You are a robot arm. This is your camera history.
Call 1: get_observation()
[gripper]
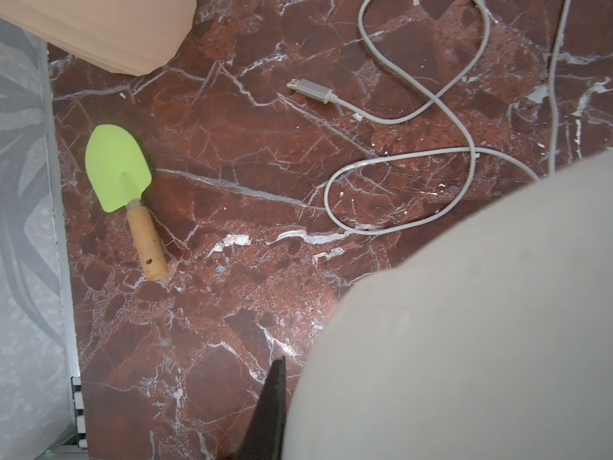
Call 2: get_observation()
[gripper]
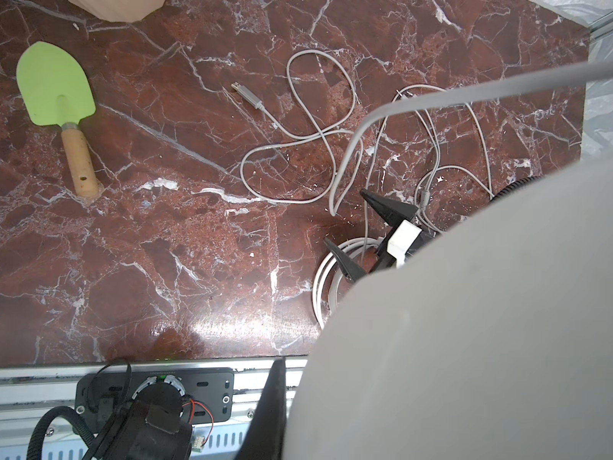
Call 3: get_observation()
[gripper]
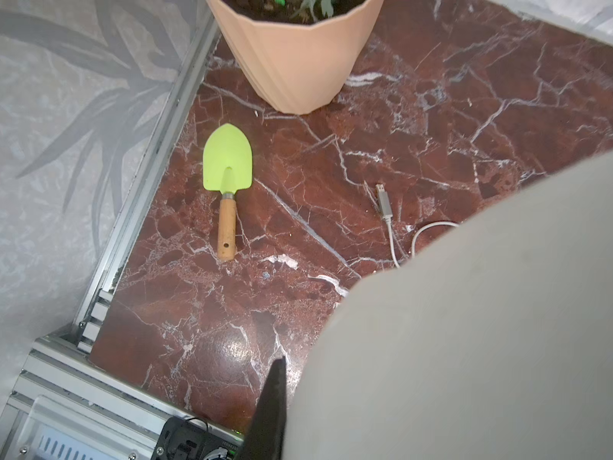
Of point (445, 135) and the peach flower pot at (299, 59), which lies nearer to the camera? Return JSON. {"estimate": "peach flower pot at (299, 59)"}
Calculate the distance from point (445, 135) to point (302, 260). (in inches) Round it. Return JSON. {"estimate_in": 11}
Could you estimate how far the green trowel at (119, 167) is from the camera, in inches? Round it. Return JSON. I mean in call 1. {"estimate_in": 12}
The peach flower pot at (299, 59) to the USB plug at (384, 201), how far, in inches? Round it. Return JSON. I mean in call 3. {"estimate_in": 8}
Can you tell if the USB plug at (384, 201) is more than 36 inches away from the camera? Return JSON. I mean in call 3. {"estimate": false}
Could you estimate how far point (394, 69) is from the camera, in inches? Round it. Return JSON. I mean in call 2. {"estimate_in": 19}
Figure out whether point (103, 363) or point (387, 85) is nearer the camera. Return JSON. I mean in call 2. {"estimate": "point (103, 363)"}
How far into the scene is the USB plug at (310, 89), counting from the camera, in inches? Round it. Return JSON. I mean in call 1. {"estimate_in": 11}
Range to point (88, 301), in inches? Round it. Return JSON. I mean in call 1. {"estimate_in": 12}
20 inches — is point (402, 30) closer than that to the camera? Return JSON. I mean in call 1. {"estimate": true}
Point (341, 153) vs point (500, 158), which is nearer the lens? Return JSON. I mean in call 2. {"estimate": "point (341, 153)"}
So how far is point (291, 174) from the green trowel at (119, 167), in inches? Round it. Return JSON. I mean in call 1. {"estimate_in": 8}
